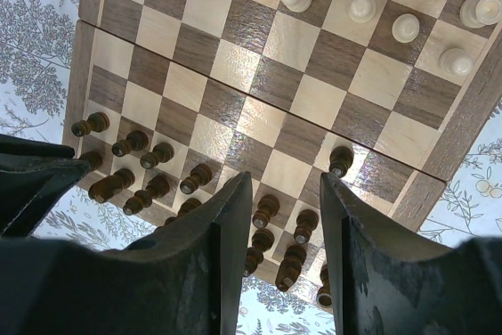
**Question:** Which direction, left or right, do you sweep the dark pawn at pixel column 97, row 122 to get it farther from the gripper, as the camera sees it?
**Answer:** left

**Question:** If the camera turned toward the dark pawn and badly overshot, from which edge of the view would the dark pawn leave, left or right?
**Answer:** right

